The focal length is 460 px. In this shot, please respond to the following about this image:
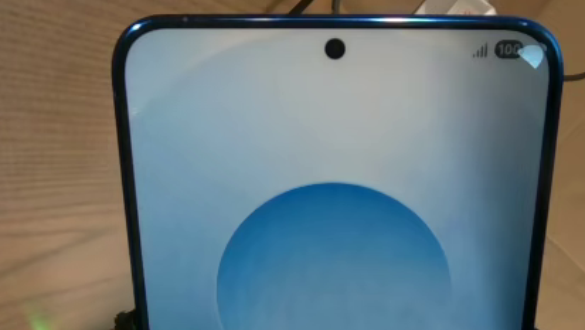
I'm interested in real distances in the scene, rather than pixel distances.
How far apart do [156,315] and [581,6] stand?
0.83 meters

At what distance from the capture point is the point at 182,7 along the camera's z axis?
21.1cm

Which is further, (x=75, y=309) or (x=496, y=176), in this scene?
(x=75, y=309)

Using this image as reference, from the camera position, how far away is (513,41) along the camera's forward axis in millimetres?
73

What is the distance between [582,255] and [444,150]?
0.78 m

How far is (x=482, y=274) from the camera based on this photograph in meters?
0.08

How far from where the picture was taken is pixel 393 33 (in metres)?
0.07

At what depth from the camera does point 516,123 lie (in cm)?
7.5

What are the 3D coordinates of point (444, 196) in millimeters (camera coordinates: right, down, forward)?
(27, 5, 78)

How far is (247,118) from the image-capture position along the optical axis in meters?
0.08

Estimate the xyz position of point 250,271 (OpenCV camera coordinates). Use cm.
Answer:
(-0.8, 1.9, 8.4)

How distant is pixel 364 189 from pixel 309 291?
0.85 inches

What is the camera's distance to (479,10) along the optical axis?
1.143ft

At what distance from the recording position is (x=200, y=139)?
3.17 inches

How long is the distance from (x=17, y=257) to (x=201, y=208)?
23.0 centimetres

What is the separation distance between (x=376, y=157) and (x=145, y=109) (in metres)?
0.04

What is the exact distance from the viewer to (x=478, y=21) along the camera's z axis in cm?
7.3

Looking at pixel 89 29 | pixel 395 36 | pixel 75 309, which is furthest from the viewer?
pixel 75 309

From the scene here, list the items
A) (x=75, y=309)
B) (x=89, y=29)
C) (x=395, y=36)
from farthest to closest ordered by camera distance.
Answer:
(x=75, y=309), (x=89, y=29), (x=395, y=36)

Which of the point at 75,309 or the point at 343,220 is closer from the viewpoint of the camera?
the point at 343,220

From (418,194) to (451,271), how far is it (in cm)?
1.6

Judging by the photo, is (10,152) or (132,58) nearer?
(132,58)

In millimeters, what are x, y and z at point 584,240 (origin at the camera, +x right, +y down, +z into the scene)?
(473, 121, 694)
